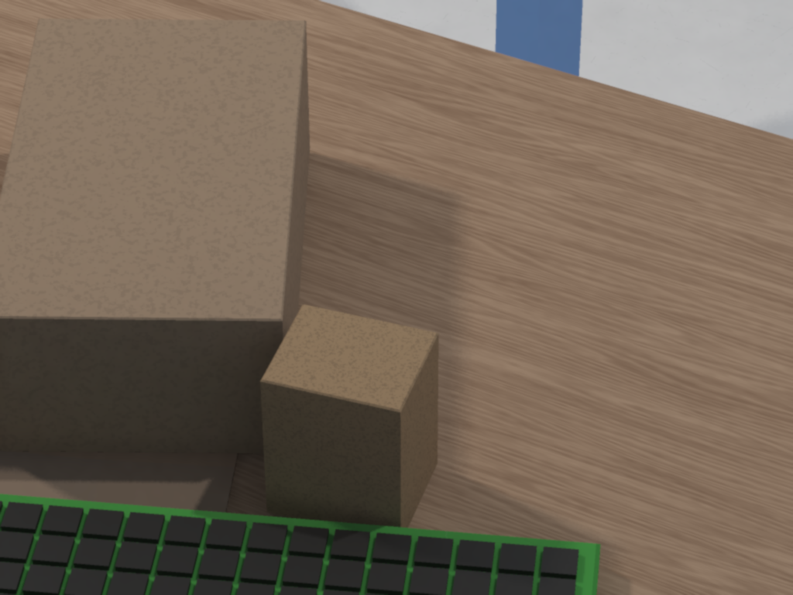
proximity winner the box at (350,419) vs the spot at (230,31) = the box at (350,419)
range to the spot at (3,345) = 1.22 m
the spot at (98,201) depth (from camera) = 1.27 m
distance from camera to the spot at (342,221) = 1.40 m
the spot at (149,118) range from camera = 1.32 m
